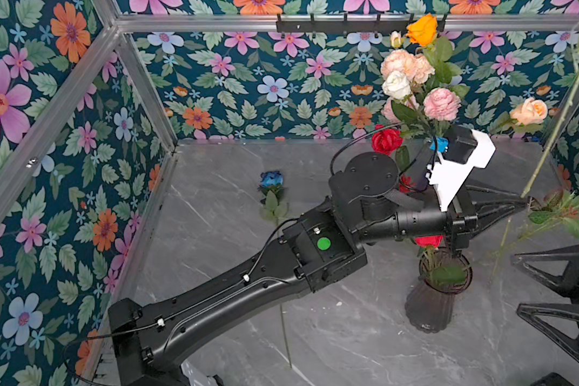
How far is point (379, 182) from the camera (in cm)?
40.1
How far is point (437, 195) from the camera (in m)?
0.459
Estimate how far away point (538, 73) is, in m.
1.076
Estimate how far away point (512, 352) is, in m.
0.838
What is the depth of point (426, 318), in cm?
83.8
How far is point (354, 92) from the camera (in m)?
1.125
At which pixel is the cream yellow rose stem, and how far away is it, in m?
(527, 117), 0.686 m
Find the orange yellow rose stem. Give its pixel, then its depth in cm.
(423, 29), 82.3 cm
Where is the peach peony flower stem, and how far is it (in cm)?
(418, 67), 84.9 cm
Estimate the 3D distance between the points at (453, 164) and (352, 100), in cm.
76.1
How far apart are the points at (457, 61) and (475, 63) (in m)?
0.055
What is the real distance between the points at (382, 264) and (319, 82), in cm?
52.2
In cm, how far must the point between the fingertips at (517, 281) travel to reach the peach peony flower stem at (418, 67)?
54.8
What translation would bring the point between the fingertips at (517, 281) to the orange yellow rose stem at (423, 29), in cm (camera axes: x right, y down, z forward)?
-1.8, -42.0, 39.7
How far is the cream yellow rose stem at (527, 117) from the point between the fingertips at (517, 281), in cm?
36.3
